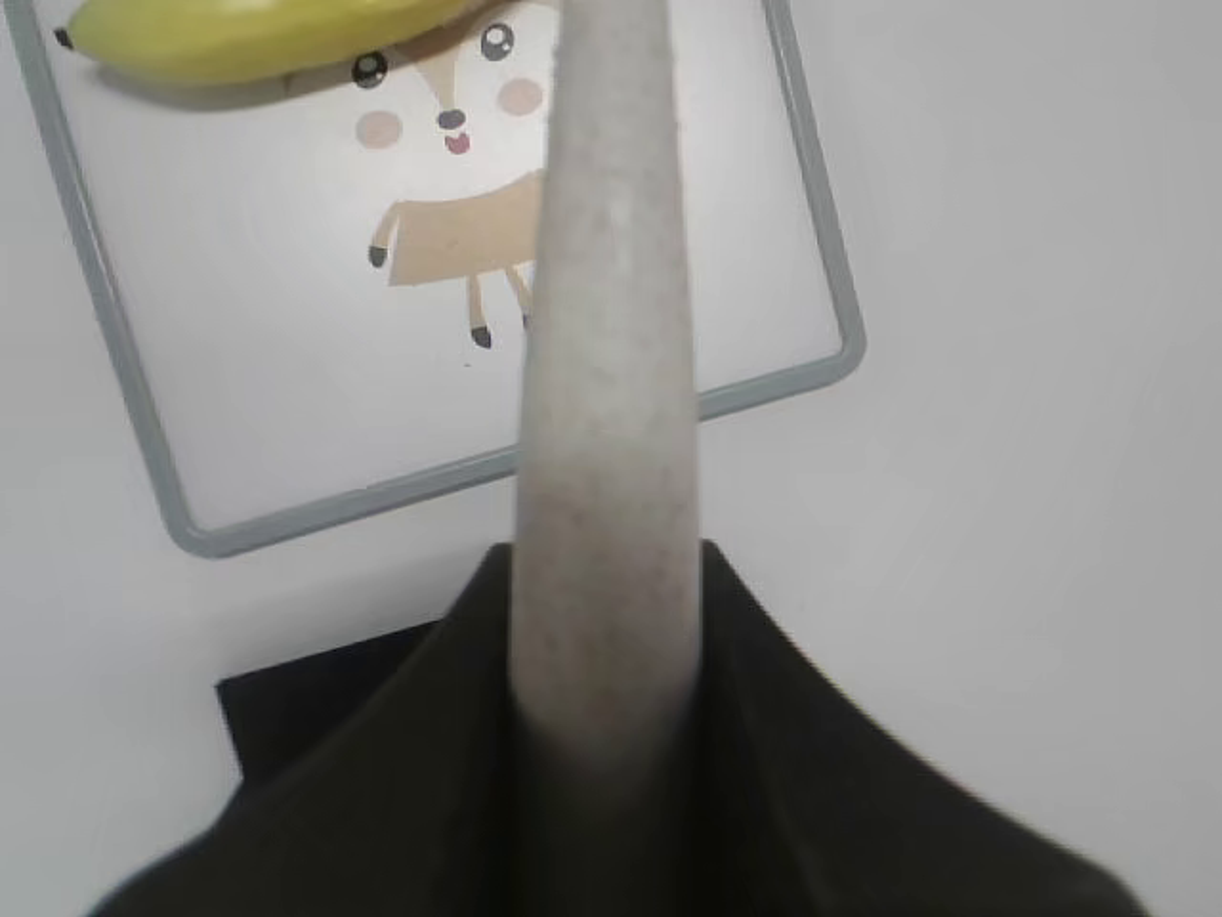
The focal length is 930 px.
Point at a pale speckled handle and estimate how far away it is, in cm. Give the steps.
Location: (604, 648)
Opposite edges: (523, 417), (694, 425)
Size in pixels = √((694 − 523)² + (425 − 417)²) = 171 px
True size ≈ 1.7 cm
Distance = focal length × true size ÷ size in pixels = 930 × 1.7 ÷ 171 = 9.2 cm
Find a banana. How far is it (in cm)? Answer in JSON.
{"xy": [180, 42], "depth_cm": 24.3}
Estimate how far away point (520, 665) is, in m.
0.09
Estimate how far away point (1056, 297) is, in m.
0.31
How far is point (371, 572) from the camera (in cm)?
29.4
